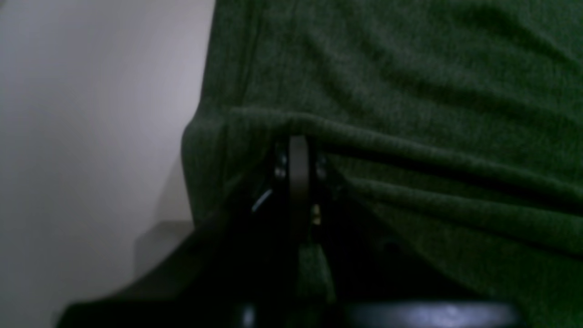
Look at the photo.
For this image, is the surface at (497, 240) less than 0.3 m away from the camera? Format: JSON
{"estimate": true}

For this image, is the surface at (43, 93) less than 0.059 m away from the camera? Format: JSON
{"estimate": false}

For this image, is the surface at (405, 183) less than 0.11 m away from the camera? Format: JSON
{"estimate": false}

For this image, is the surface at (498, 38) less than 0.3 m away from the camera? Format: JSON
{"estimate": true}

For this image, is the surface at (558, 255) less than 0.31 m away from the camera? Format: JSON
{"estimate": true}

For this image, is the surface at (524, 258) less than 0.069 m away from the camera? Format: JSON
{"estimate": false}

